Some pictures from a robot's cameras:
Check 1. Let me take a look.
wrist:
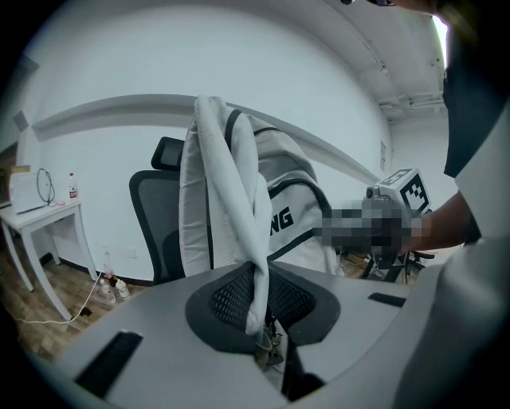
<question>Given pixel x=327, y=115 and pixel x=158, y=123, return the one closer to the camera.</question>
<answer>pixel x=158, y=123</answer>
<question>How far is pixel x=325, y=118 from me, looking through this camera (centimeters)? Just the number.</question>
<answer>81.1</answer>
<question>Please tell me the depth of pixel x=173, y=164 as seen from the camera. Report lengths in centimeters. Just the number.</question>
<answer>49.3</answer>
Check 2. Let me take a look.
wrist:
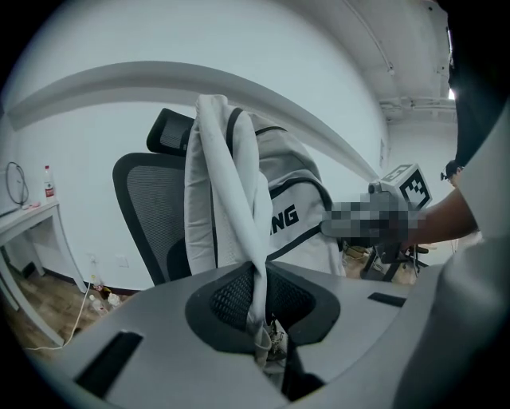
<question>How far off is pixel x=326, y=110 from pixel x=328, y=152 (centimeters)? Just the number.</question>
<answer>40.7</answer>
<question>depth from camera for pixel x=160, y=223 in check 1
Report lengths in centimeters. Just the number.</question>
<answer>43.6</answer>
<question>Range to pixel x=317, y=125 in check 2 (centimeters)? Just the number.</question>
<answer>74.0</answer>
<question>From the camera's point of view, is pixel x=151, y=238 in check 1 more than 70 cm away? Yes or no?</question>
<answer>No.</answer>
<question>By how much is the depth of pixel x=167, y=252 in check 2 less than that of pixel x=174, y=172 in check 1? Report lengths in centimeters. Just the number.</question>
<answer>19.8</answer>
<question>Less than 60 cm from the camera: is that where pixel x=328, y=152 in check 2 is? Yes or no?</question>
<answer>No.</answer>
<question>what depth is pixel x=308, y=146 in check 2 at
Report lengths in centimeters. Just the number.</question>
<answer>84.8</answer>
